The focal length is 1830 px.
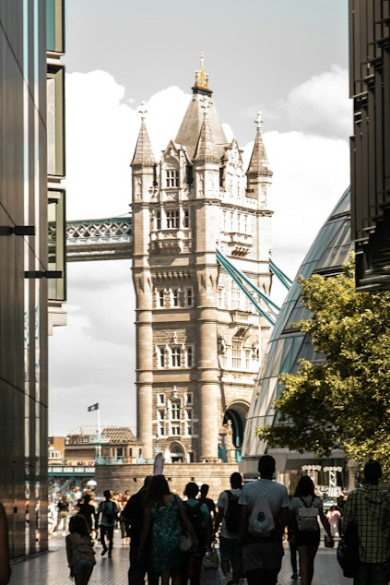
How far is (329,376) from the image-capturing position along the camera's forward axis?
52.1m

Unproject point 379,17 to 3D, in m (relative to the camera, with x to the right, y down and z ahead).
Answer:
(2.71, -4.04, 27.23)

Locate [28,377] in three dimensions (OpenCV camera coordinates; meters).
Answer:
(-4.20, 2.14, 46.03)

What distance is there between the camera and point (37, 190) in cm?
4885

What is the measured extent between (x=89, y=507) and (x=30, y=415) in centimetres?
2275

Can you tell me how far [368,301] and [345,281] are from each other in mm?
4950

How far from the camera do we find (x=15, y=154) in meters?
41.9

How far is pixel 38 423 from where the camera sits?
49.3 m

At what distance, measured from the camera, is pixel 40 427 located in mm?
49919

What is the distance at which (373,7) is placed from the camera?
27881mm

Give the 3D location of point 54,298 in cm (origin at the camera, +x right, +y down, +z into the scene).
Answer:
(-485, 21, 6355)

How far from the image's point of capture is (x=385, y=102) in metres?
26.1

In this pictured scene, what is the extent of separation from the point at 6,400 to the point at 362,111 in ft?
40.3

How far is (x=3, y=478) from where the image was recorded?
39.3 m

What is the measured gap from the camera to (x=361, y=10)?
30705 mm
